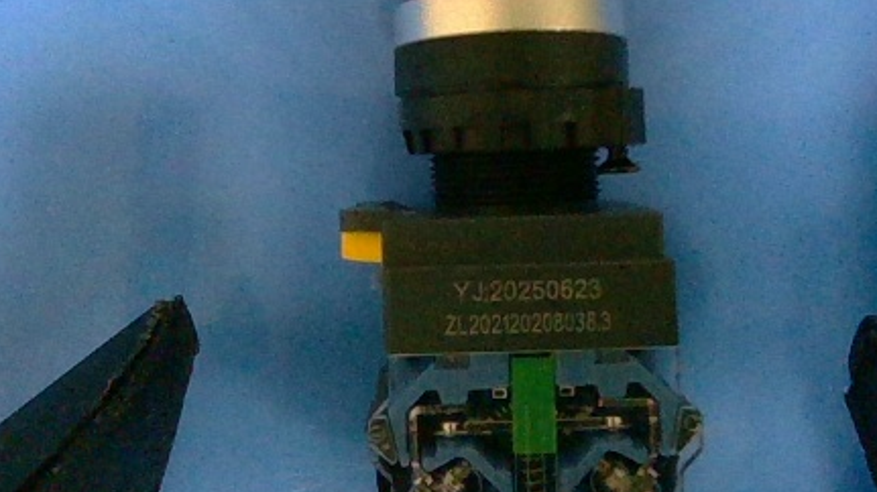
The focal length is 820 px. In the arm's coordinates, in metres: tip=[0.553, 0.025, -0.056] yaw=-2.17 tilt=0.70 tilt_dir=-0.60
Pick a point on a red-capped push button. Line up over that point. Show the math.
Red-capped push button: at (507, 249)
Going straight down, the gripper lands at: (505, 309)
Error right in the image: about -0.001 m
Error up in the image: about 0.007 m
Image right, in the arm's axes = (cos(yaw), sin(yaw)) = (cos(-2.17), sin(-2.17)) = (-0.564, -0.826)
Image up, in the arm's axes = (-sin(yaw), cos(yaw)) = (0.826, -0.564)
Move = error right * image right + error up * image up = -0.001 * (-0.564, -0.826) + 0.007 * (0.826, -0.564) = (0.006, -0.003) m
Target = tip + move = (0.553, 0.025) + (0.006, -0.003) = (0.559, 0.022) m
Distance to move = sqrt(0.006^2 + (-0.003)^2) = 0.007 m
Lined up to begin with (within 0.02 m)? 0.007 < 0.02, so yes
